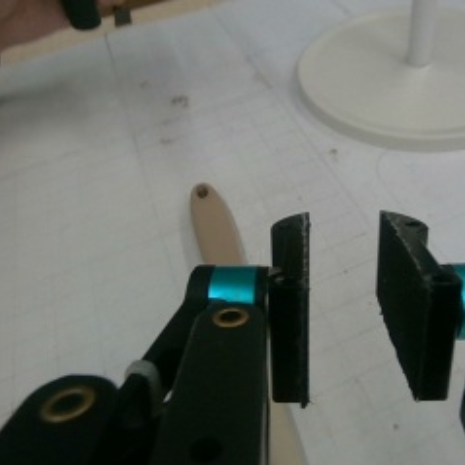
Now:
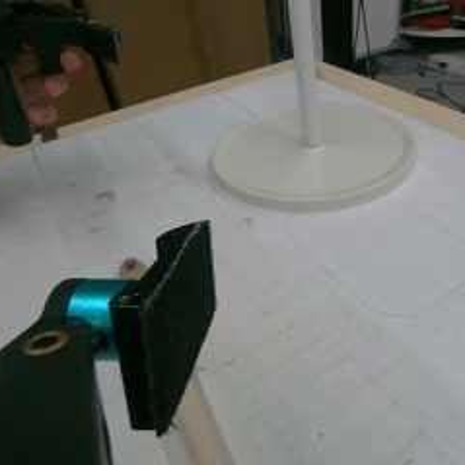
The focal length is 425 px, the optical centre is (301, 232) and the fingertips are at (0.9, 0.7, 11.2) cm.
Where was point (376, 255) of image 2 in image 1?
out of view
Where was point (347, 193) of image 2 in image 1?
[455, 133]
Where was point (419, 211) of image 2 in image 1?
out of view
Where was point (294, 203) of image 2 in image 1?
[390, 138]
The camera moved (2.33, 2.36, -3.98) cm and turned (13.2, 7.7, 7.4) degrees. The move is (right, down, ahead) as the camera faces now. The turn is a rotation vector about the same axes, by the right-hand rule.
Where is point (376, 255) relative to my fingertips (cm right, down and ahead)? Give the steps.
Match in image 1: out of view, so can't triangulate
Depth by eye ≈ 31.4 cm
Right of the camera = (x − centre x) × depth ÷ focal length = (376 − 301) × 31.4 ÷ 425 = 5.5 cm
Down from the camera = (y − centre y) × depth ÷ focal length = (255 − 232) × 31.4 ÷ 425 = 1.7 cm
Offset = (right, down, depth) − fingertips = (5.5, 1.7, 31.4) − (0.9, 0.7, 11.2) = (4.6, 1.0, 20.2) cm
Between the fingers? no
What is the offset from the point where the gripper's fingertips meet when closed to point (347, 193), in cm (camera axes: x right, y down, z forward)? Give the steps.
Match in image 1: (455, 133)
Lens distortion: small
With the camera's turn undone = (455, 133) rotated by (-13.2, -7.7, -7.4) degrees = (383, 220)
Shift in x = 383 − 347 = 36 px
Pixels from centre = 383 − 301 = 82 px
Depth = (focal length × move right − pixels from centre × move ahead) ÷ shift = (425 × 2.33 − 82 × (-3.98)) ÷ 36 = (990.25 − (-326.36)) ÷ 36 = 1316.61 ÷ 36 = 36.6 cm
Right of the camera = (x − centre x) × depth ÷ focal length = (347 − 301) × 36.6 ÷ 425 = 4.0 cm
Down from the camera = (y − centre y) × depth ÷ focal length = (193 − 232) × 36.6 ÷ 425 = -3.4 cm
Offset = (right, down, depth) − fingertips = (4.0, -3.4, 36.6) − (0.9, 0.7, 11.2) = (3.1, -4.1, 25.4) cm
Between the fingers? no
